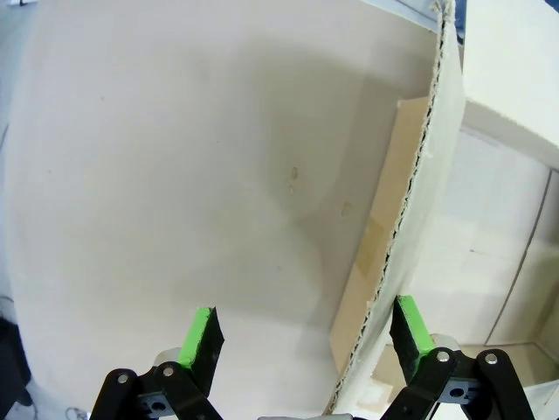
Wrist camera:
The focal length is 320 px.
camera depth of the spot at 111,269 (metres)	0.295
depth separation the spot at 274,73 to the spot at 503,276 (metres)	0.066
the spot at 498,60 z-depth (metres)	0.164
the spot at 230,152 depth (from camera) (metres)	0.268
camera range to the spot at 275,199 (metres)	0.282
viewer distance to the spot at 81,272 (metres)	0.296
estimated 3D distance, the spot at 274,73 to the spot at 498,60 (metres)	0.179
